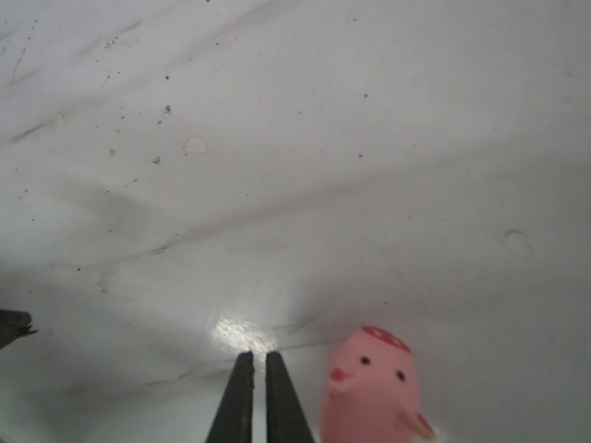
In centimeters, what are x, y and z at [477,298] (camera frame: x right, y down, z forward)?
(6.5, 2.6, 12.0)

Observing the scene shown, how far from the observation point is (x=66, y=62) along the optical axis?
0.504ft

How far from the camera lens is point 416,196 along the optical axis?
0.123 m

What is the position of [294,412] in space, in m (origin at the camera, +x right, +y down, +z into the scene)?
(-0.001, 0.041, 0.072)

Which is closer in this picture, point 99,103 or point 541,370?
point 541,370

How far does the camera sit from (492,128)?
0.119 m

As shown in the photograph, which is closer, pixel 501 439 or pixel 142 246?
pixel 501 439

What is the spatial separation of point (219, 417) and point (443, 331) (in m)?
0.090

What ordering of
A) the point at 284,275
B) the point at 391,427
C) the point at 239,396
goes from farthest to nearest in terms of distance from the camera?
the point at 284,275, the point at 391,427, the point at 239,396

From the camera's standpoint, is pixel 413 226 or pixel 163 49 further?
pixel 163 49

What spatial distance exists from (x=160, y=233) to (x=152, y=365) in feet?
0.200

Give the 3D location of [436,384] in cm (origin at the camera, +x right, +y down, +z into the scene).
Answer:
(5.1, 5.6, 12.2)

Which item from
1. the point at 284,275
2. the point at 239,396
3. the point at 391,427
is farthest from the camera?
the point at 284,275

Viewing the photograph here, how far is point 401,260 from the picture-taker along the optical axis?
0.406 feet

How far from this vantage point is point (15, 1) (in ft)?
0.533

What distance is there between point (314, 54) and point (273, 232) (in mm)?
78

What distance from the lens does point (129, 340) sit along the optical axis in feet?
0.468

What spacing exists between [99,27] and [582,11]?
0.730 ft

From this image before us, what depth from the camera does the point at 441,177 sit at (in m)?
0.122

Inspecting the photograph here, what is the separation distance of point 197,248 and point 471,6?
0.491 feet

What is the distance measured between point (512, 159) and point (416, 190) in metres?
0.033

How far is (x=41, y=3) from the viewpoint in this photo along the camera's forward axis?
0.521 ft

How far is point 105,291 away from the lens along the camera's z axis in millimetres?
145
